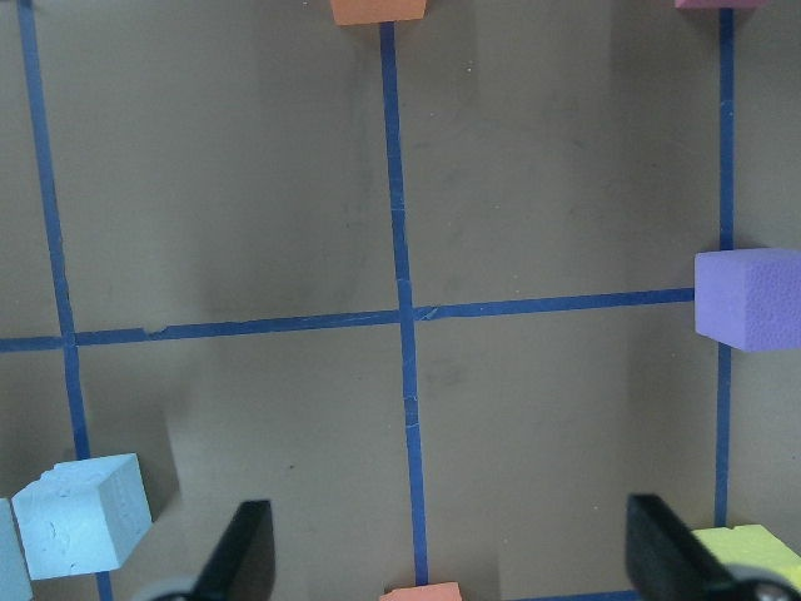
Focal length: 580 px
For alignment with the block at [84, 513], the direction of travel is left.
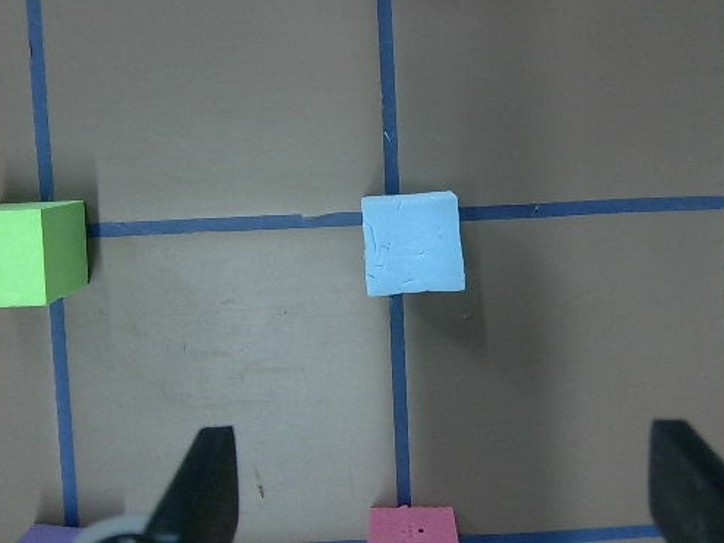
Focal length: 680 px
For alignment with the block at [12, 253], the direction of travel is left.
